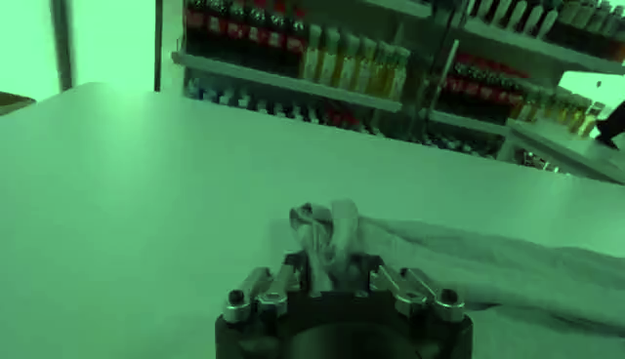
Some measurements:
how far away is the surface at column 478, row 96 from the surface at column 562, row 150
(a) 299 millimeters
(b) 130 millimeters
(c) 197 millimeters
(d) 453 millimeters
(d) 453 millimeters
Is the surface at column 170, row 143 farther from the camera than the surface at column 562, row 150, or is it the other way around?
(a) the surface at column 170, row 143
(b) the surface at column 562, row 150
(b) the surface at column 562, row 150
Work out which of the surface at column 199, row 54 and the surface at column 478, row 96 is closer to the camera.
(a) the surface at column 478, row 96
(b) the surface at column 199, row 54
(b) the surface at column 199, row 54
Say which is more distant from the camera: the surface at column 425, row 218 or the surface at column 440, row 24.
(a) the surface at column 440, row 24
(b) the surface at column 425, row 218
(a) the surface at column 440, row 24
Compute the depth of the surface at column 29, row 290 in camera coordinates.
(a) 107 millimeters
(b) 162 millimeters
(b) 162 millimeters
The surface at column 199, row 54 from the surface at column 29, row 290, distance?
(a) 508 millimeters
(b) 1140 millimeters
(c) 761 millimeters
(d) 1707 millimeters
(b) 1140 millimeters
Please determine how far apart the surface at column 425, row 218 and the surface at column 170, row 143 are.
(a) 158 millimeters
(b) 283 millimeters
(b) 283 millimeters
